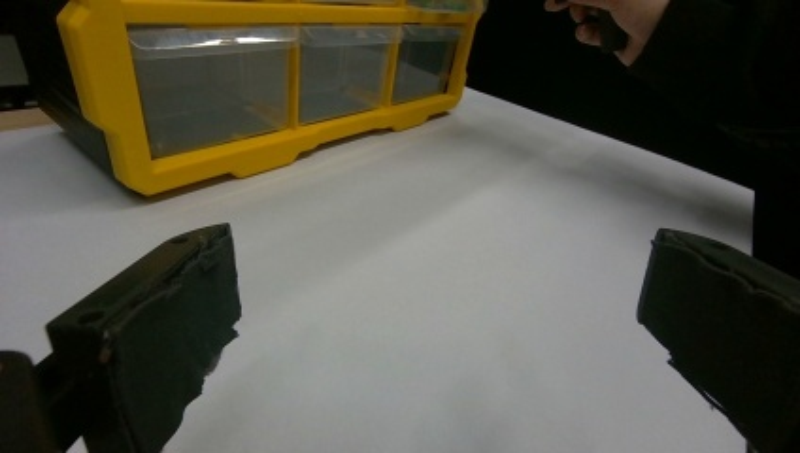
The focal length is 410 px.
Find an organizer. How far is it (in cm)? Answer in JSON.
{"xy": [217, 83], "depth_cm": 27.9}
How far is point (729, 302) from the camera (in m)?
0.067
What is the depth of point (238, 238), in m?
0.255
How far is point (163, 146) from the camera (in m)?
0.270
